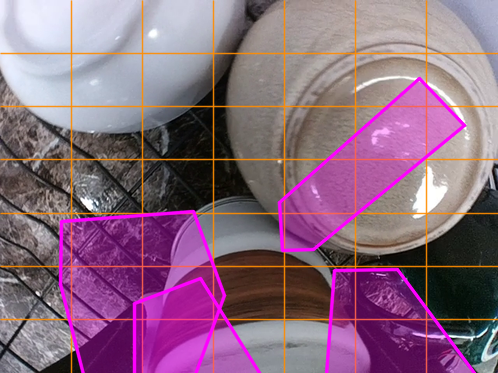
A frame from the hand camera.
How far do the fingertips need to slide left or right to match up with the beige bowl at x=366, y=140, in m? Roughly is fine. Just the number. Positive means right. 0.03
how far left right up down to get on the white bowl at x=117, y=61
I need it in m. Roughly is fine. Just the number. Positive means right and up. (-0.04, 0.09)
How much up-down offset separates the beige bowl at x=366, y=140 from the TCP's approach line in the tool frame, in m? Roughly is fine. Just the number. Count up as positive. 0.07
